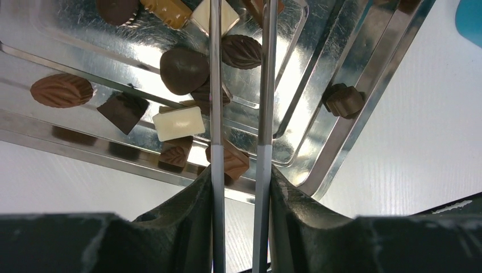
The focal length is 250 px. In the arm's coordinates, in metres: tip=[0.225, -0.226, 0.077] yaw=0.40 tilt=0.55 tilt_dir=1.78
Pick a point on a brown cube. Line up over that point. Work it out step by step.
Brown cube: pixel (236, 157)
Where the gripper would land: (233, 132)
Error right in the image ≈ 0.002 m
Error up in the image ≈ -0.017 m
Image right, in the arm's axes = (cos(yaw), sin(yaw)) = (cos(0.40), sin(0.40)) = (0.921, 0.389)
Image up, in the arm's axes = (-sin(yaw), cos(yaw)) = (-0.389, 0.921)
Move = error right × image right + error up × image up = 0.002 × (0.921, 0.389) + (-0.017) × (-0.389, 0.921) = (0.008, -0.015) m
Target = tip + move = (0.225, -0.226) + (0.008, -0.015) = (0.233, -0.241) m
Length of the move = √(0.008² + (-0.015)²) = 0.017 m
Lined up before moving (within 0.02 m)? 0.017 < 0.02, so yes
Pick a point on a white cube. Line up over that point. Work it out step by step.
White cube: pixel (178, 123)
Where the gripper would land: (233, 132)
Error right in the image ≈ -0.043 m
Error up in the image ≈ 0.016 m
Image right, in the arm's axes = (cos(yaw), sin(yaw)) = (cos(0.40), sin(0.40)) = (0.921, 0.389)
Image up, in the arm's axes = (-sin(yaw), cos(yaw)) = (-0.389, 0.921)
Move = error right × image right + error up × image up = -0.043 × (0.921, 0.389) + 0.016 × (-0.389, 0.921) = (-0.046, -0.002) m
Target = tip + move = (0.225, -0.226) + (-0.046, -0.002) = (0.179, -0.228) m
Length of the move = √((-0.046)² + (-0.002)²) = 0.046 m
Lined up before moving (within 0.02 m)? 0.046 ≥ 0.02, so no
